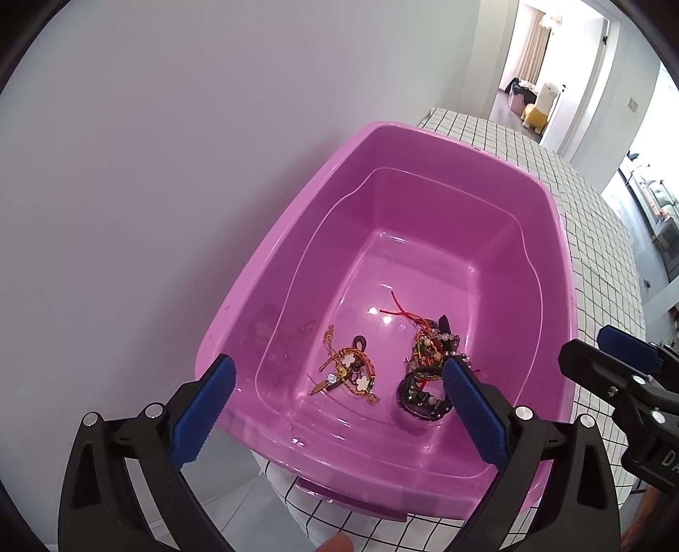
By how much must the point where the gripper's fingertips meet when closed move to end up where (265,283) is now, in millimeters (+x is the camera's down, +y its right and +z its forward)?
(-36, -51, 47)

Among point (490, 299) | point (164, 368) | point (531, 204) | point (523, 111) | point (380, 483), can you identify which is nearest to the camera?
point (380, 483)

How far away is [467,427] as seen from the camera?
0.080 m

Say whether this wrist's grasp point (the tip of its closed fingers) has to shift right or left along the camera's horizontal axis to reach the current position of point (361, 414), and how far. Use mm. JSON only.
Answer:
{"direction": "right", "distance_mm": 28}

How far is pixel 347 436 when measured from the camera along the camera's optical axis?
0.276m

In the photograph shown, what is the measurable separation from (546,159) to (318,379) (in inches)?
40.20

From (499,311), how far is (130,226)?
0.373 metres

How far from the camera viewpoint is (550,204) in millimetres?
218

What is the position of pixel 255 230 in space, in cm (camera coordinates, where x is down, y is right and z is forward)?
(-5.2, -8.0, 23.9)

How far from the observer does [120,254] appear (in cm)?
11.5

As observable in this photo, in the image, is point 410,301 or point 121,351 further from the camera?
point 410,301

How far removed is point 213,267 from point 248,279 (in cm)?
6.2

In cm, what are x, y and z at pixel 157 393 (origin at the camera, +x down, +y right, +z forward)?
(10.2, -17.0, 18.5)

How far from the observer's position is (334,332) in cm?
33.9

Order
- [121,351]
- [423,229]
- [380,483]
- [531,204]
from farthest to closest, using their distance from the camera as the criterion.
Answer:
1. [423,229]
2. [531,204]
3. [121,351]
4. [380,483]

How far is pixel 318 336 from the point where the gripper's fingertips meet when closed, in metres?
0.207

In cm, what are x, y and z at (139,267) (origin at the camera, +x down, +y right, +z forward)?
(-1.1, -12.9, 13.3)

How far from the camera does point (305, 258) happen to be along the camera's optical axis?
0.761 feet

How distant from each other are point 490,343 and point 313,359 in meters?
0.223

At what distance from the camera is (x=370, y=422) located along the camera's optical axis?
28.3 cm

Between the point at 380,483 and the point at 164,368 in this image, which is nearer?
the point at 380,483

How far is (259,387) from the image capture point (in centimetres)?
20.0

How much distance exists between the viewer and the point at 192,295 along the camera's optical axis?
193 millimetres

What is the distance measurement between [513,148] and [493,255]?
617mm

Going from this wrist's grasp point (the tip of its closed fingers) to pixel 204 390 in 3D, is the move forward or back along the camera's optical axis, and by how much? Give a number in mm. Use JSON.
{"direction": "back", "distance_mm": 52}

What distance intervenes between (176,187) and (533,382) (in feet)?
1.002
